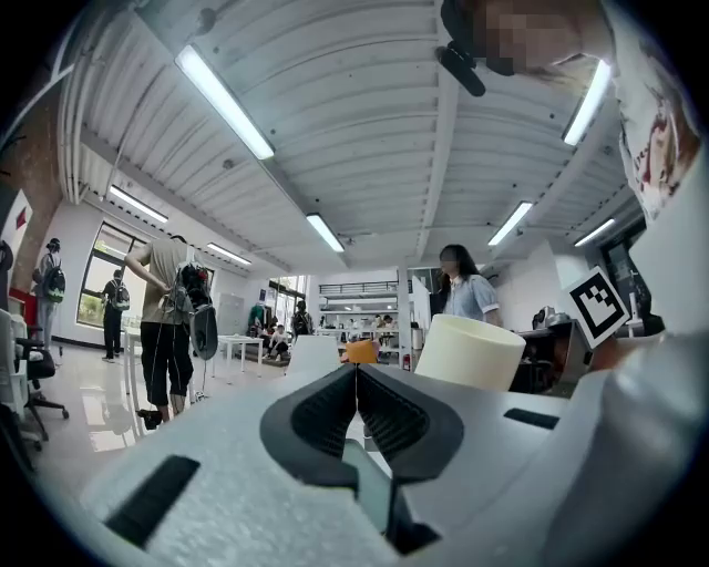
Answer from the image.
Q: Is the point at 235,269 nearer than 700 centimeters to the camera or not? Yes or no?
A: yes
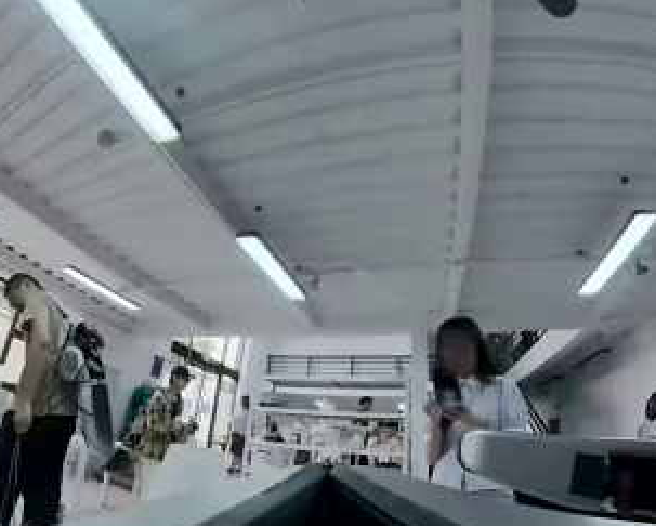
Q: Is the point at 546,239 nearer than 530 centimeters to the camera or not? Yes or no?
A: yes
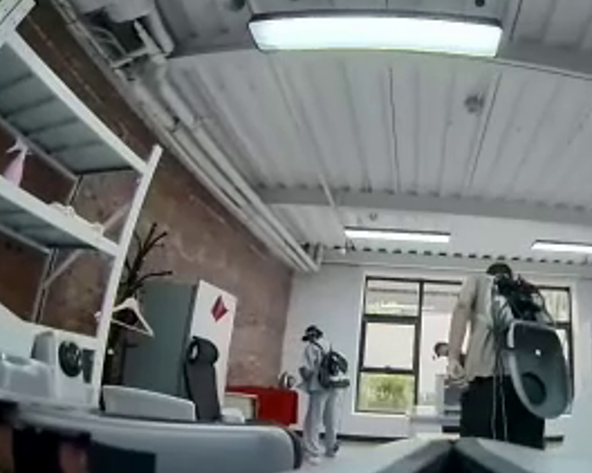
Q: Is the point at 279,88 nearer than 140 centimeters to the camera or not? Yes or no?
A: no
